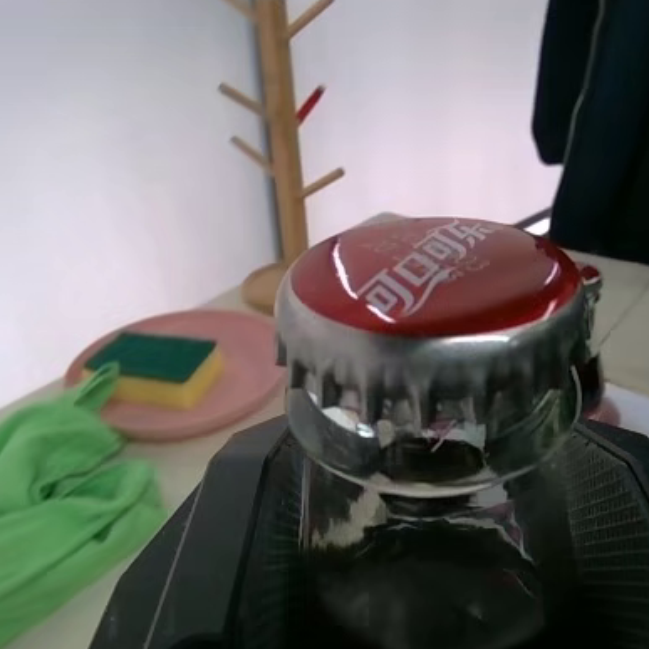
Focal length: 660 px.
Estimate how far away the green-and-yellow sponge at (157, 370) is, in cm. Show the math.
Real size ≈ 11.3 cm
Endpoints: (86, 364), (218, 376)
Apparent size = sqrt((218 - 86)^2 + (376 - 364)^2) = 133 px
Depth = focal length * real size / apparent size = 660 * 11.3 / 133 = 56.1 cm
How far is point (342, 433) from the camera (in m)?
0.068
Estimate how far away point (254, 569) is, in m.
0.064
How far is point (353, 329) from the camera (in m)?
0.062
